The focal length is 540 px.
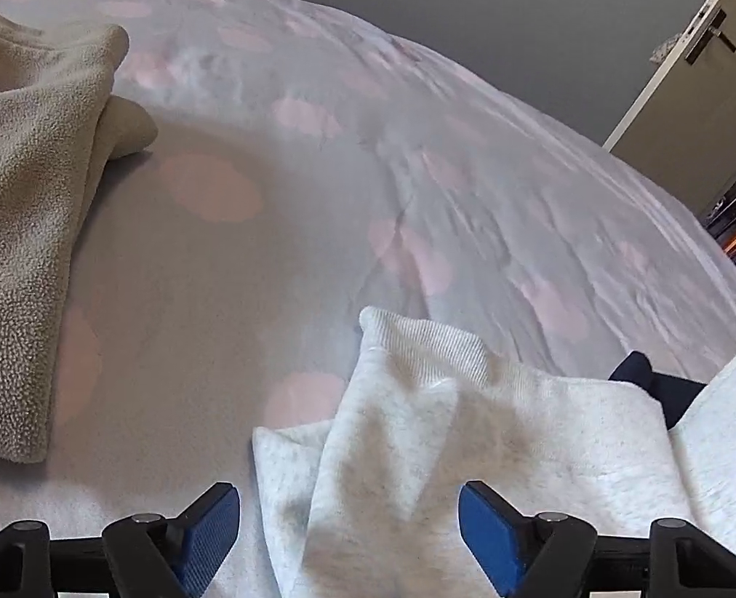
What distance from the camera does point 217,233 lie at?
1.059 feet

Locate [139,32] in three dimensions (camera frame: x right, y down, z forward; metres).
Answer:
(-0.243, -0.298, 0.504)

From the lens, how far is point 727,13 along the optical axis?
1411mm

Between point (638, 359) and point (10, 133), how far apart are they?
0.42 metres

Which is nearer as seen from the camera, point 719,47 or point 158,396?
point 158,396

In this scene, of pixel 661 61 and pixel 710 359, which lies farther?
pixel 661 61

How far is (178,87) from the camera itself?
1.436ft

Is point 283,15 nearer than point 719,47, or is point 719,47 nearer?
point 283,15

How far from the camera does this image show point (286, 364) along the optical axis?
276 millimetres

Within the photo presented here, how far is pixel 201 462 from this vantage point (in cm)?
21.7

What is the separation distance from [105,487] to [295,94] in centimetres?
44.6

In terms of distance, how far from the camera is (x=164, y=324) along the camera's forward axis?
258 mm

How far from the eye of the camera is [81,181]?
226 millimetres

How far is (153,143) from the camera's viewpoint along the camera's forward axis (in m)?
0.36

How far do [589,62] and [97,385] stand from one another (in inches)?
76.19

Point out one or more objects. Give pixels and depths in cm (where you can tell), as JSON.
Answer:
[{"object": "light grey sweatshirt", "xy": [495, 432]}, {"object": "pink-spotted bedspread", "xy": [349, 170], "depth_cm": 45.4}]

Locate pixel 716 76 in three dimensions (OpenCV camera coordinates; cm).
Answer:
(128.7, -86.9, 159.6)

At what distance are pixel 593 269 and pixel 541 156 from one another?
295 millimetres
